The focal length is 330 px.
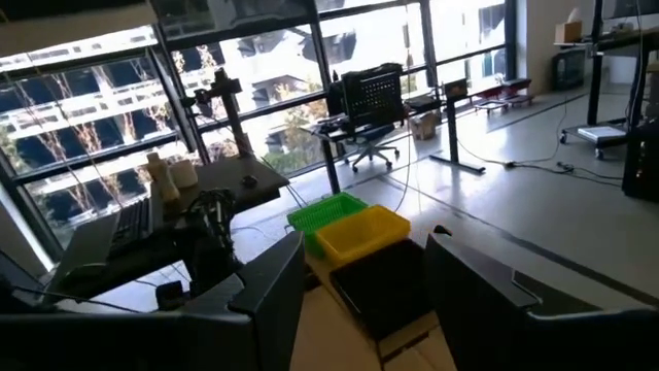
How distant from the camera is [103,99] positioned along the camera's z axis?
3251 mm

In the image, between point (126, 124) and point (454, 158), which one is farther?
point (454, 158)

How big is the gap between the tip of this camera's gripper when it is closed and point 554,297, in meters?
0.06

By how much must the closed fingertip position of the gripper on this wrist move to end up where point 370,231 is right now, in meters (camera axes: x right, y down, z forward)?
(0.062, 0.081, 0.616)

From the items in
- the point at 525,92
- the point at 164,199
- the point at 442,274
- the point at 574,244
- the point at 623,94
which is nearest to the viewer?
the point at 442,274

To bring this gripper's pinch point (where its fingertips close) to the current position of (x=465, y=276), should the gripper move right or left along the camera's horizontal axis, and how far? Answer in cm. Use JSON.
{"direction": "right", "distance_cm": 1.9}

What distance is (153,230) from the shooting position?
112.7 centimetres

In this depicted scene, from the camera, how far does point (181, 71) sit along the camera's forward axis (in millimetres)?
3346

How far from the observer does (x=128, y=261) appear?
105.3 cm

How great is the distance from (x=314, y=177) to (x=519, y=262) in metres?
2.44

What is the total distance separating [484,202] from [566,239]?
77.5cm

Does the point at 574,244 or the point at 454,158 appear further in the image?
the point at 454,158

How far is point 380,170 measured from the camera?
415.7 cm

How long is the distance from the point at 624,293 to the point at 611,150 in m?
2.15

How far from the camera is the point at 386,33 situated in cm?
419.1

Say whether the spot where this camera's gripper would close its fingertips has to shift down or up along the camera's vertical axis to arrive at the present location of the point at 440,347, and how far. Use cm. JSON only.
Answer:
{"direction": "down", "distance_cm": 28.5}

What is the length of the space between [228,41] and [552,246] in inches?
134.79

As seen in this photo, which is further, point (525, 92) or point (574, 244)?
point (525, 92)

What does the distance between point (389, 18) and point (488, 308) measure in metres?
4.66

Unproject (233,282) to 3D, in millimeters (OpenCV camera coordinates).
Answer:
(-21, 20, 69)

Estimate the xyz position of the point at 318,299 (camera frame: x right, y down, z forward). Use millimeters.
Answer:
(-44, 279, 817)

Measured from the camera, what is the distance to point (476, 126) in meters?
4.88

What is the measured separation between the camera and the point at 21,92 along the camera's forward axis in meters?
3.02

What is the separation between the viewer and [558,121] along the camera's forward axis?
4390 mm

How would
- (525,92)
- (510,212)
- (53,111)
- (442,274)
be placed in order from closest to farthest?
(442,274) < (510,212) < (53,111) < (525,92)

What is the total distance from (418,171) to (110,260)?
3306 mm

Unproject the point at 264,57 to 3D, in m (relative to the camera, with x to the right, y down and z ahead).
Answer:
(-0.793, -1.401, 3.635)
